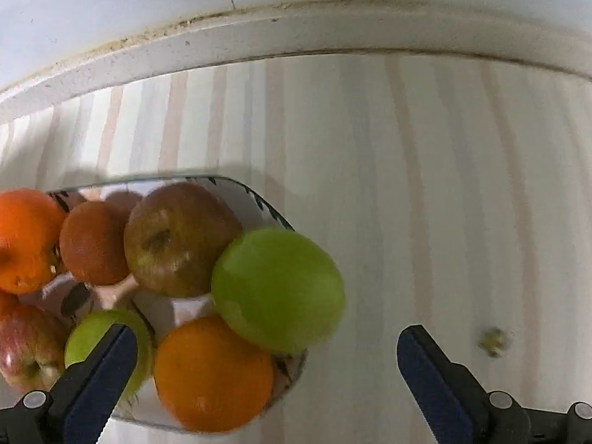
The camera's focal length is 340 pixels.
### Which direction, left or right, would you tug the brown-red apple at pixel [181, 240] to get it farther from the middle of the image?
left

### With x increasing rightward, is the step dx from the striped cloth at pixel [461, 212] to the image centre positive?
no

